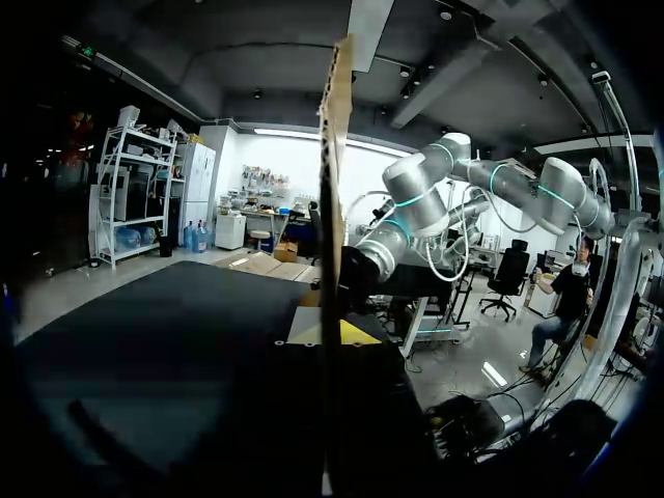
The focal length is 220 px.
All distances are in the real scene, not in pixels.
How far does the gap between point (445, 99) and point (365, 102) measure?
1648 mm

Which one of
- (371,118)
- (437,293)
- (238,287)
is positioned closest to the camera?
(238,287)

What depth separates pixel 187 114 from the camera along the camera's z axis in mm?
3278

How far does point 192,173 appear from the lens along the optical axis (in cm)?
319.6

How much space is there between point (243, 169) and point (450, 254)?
469.5 centimetres

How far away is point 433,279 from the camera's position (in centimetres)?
129.7

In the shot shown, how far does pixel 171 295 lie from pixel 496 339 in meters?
2.764

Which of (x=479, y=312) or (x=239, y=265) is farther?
(x=479, y=312)

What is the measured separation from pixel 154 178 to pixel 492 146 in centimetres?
710.3

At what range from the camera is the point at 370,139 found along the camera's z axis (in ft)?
14.001

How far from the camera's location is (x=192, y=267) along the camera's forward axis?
2.048 ft

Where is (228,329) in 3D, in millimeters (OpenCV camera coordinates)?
(-203, 166, 365)

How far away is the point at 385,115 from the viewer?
4.107m

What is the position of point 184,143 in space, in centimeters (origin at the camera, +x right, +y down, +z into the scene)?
(-274.7, -182.7, 302.0)

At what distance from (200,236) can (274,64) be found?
315.1 centimetres

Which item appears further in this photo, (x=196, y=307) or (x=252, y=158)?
(x=252, y=158)

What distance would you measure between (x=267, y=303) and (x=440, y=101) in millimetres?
4227

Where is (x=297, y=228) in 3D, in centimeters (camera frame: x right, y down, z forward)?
(-72.1, -28.6, 424.2)

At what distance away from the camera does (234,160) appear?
463.5cm

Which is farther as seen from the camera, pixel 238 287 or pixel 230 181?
pixel 230 181

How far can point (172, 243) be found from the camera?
3.066 metres

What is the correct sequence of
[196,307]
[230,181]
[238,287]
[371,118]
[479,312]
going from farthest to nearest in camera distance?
[230,181] → [371,118] → [479,312] → [238,287] → [196,307]

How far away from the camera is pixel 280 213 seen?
4.352 meters
